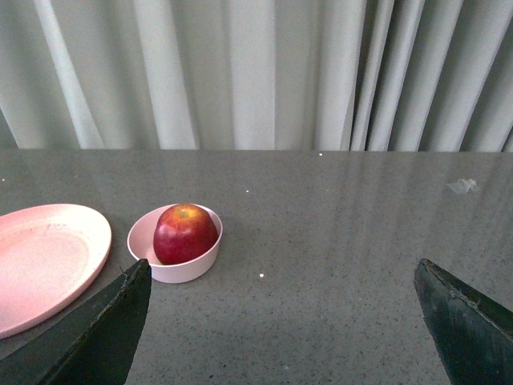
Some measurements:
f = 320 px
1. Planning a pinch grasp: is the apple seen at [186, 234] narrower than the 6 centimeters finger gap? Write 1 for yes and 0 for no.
0
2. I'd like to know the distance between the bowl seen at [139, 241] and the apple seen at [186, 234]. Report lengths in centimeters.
8.1 centimeters.
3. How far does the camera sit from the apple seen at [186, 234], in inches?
14.9 inches.
